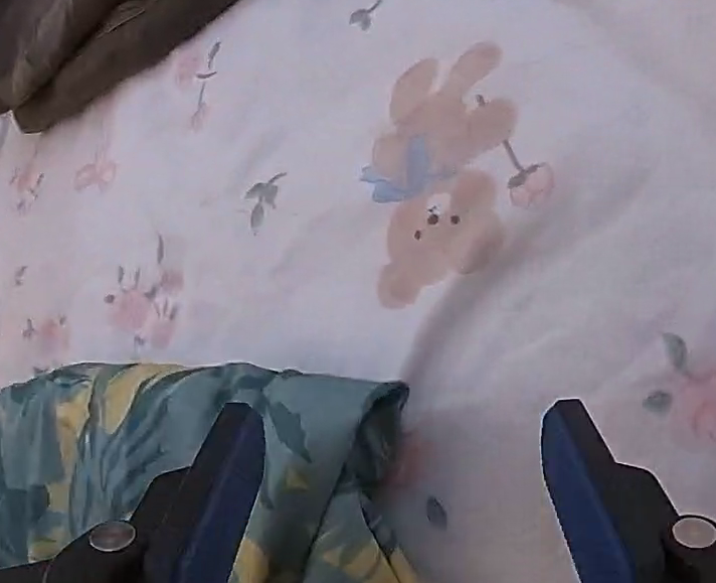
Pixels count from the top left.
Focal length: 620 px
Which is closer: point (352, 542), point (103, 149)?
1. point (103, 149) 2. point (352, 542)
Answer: 2
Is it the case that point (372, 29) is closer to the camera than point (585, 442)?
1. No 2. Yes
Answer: 1
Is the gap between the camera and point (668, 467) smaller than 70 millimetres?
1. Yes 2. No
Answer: 2
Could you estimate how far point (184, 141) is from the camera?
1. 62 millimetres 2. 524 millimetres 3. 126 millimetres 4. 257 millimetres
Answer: 4
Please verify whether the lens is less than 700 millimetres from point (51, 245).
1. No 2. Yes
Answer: 2
